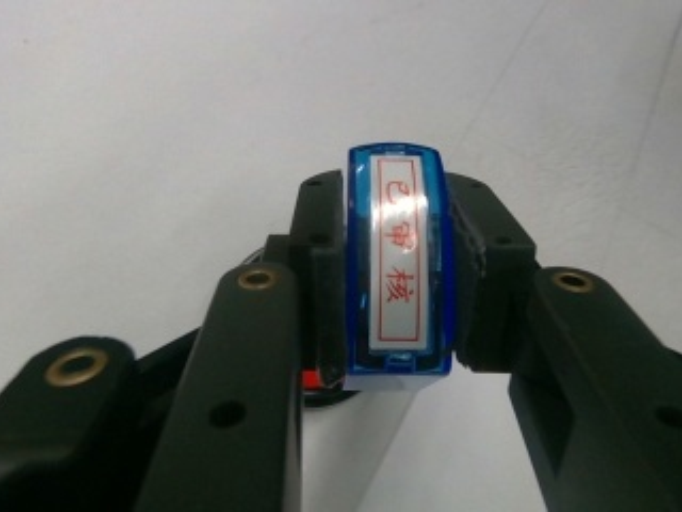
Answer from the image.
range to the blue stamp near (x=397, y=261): 82 mm
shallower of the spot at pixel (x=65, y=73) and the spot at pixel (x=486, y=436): The spot at pixel (x=486, y=436)
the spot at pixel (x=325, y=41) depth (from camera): 270 mm
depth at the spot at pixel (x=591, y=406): 56 mm
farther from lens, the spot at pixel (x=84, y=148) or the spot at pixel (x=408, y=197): The spot at pixel (x=84, y=148)
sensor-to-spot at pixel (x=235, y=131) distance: 232 mm
